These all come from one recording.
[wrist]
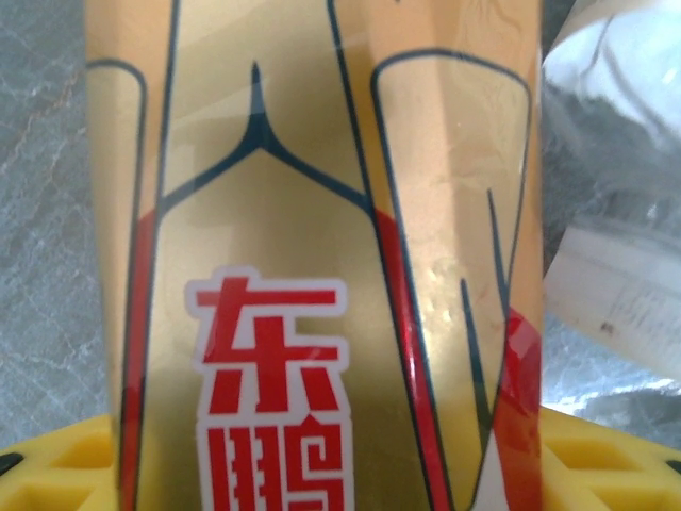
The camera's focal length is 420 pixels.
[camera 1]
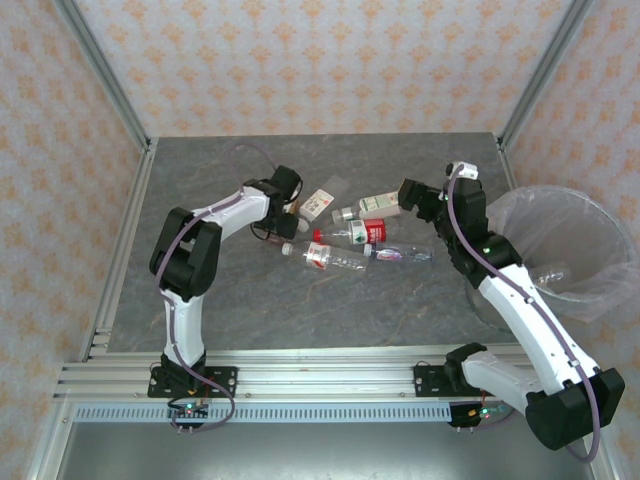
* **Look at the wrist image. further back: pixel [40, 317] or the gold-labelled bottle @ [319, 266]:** Pixel [40, 317].
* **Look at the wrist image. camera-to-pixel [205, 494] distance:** 5.3 centimeters.
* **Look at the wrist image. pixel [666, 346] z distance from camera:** 6.1 centimeters.
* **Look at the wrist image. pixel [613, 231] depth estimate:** 6.8 centimeters.
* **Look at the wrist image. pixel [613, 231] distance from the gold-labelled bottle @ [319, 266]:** 5.0 centimeters.
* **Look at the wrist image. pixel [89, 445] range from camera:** 6.6 centimeters.
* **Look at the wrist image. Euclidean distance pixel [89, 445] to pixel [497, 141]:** 7.7 centimeters.
